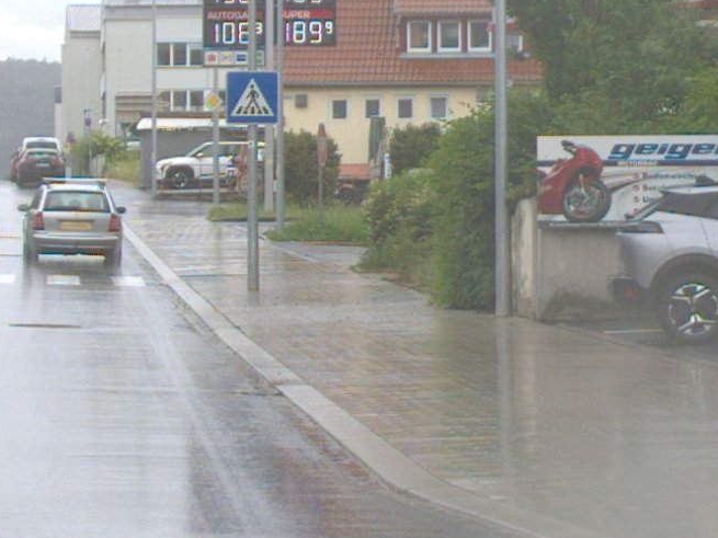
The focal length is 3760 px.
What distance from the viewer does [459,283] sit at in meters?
50.5

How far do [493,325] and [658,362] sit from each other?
4.09 metres

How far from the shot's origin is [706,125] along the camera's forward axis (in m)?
41.1

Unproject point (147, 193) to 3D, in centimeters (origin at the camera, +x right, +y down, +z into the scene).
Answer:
(-300, -106, 5316)

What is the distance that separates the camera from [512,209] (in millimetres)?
44349

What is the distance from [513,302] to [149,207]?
71.7 feet

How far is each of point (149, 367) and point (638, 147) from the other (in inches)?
1016

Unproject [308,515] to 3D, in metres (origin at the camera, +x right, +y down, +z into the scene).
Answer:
(-0.72, 3.47, 53.20)

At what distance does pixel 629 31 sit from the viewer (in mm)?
47416

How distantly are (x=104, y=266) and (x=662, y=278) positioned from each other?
30848 millimetres

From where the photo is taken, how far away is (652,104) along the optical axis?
4760 cm

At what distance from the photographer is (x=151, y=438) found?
174 ft

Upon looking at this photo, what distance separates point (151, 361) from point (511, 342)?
22.5 meters

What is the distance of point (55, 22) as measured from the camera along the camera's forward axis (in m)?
52.9

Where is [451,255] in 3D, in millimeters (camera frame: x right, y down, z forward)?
(1333, -191, 54415)

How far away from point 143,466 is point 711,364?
1863 cm

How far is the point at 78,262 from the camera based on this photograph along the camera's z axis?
216ft

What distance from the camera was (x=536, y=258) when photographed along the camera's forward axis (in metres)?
42.5
